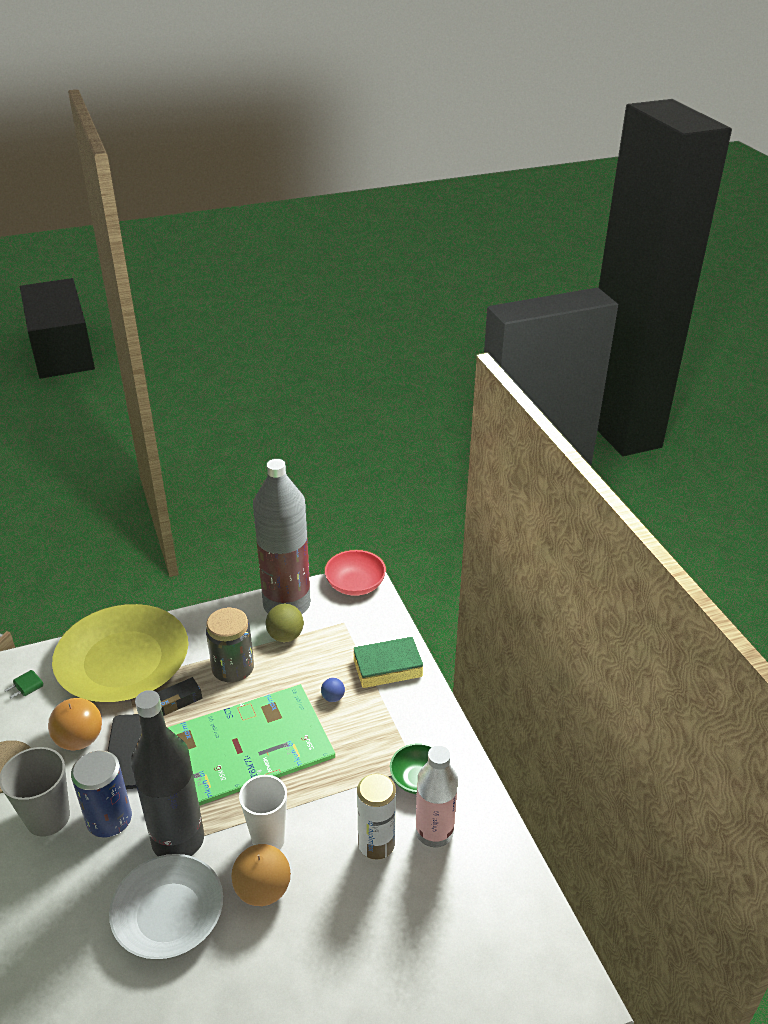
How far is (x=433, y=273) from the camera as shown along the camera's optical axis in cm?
507.7

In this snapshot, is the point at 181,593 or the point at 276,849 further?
the point at 181,593

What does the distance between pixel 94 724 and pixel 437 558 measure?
1.927 metres

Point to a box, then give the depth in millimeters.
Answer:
(179,696), 1594 millimeters

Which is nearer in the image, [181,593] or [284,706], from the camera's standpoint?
[284,706]

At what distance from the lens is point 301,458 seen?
3.784 m

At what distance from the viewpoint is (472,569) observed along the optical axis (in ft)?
6.401

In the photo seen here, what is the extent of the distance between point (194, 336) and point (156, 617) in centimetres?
300.5

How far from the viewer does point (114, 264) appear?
256.3cm

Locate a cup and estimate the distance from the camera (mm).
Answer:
(264, 801), 1400 mm

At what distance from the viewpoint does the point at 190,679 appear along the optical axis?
162.3 cm

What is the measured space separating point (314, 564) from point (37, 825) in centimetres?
194.3

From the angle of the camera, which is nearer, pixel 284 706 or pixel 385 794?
pixel 385 794

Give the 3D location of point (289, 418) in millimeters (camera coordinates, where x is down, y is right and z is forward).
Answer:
(-381, -385, 4003)

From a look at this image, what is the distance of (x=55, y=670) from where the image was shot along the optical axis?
163.9 centimetres

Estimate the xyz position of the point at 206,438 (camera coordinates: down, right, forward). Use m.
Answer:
(-0.291, -0.702, 3.888)

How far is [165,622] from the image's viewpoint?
1.737m

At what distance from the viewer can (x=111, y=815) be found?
1.390 meters

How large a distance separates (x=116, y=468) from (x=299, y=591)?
2.187 meters
